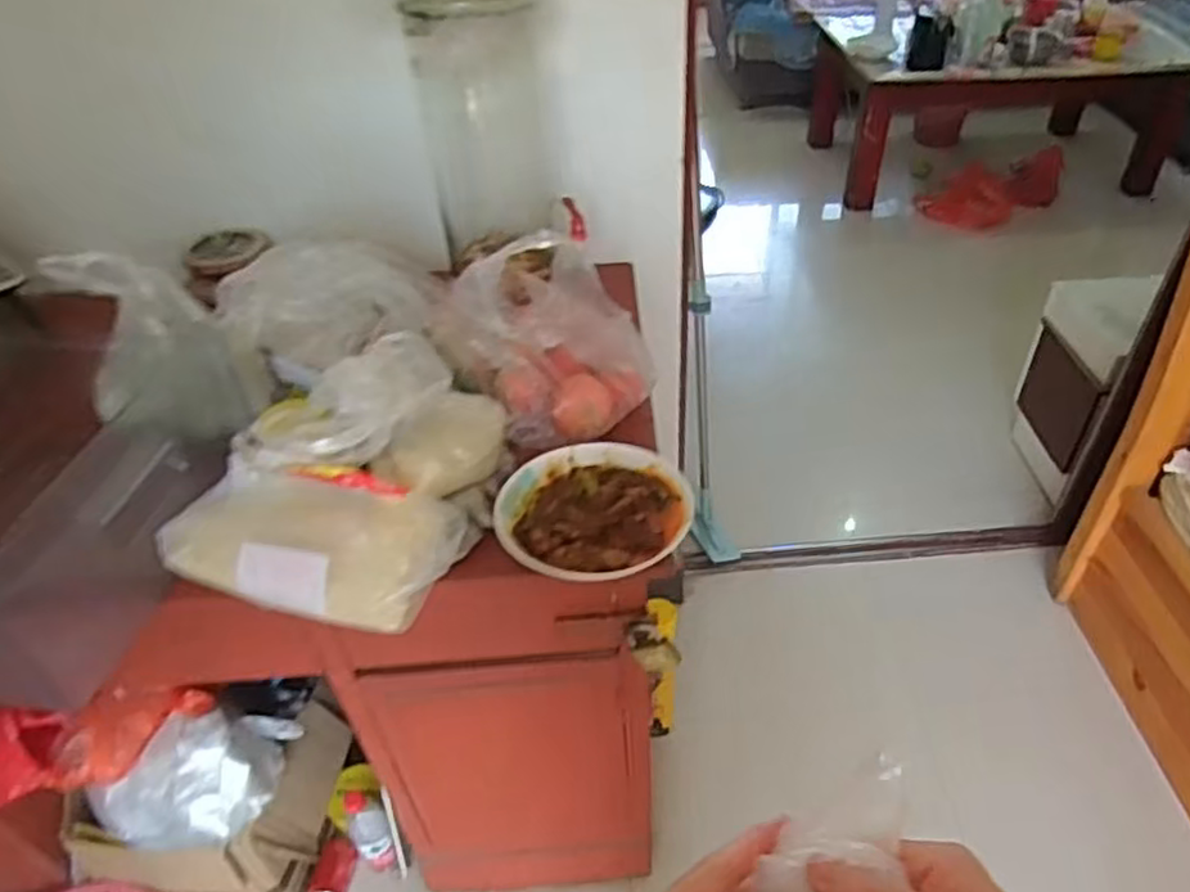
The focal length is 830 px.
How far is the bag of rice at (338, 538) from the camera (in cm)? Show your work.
Endpoints: (165, 526), (445, 573)
Actual span ≈ 28.5 cm
Span in the image = √((445 - 165)² + (573 - 526)²) = 284 px
Distance from the camera = focal length · actual span / span in the image = 830 · 28.5 / 284 = 83.3 cm
